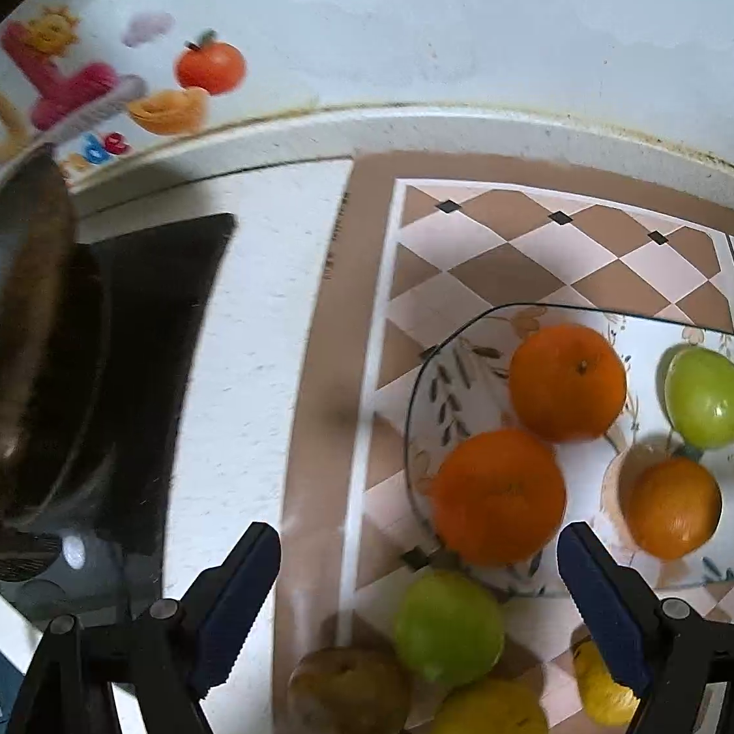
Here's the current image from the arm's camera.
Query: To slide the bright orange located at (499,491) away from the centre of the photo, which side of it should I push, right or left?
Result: Left
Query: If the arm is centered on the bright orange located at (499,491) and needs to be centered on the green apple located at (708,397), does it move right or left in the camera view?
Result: Right
